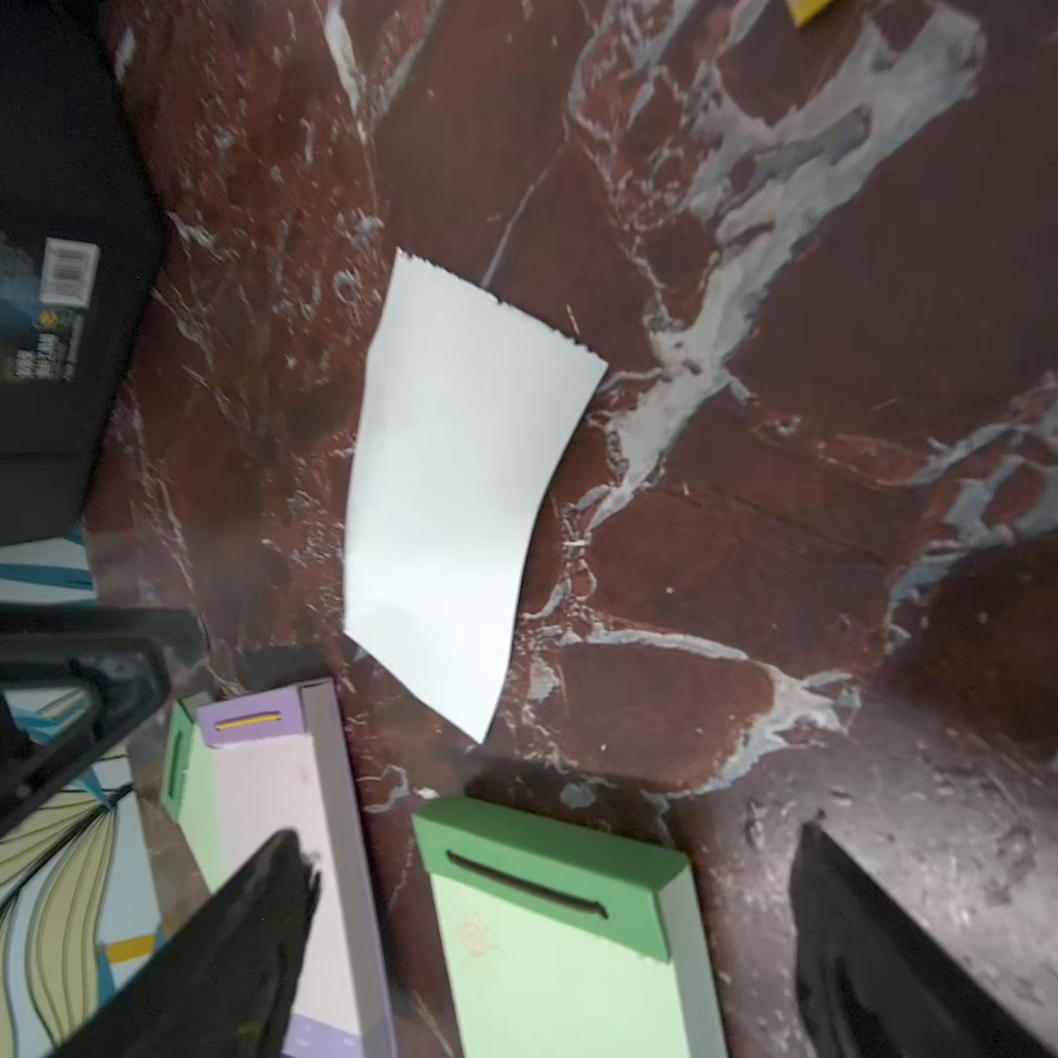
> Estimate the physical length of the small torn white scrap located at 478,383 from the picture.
4.9 inches
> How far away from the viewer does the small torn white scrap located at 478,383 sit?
6.9 inches
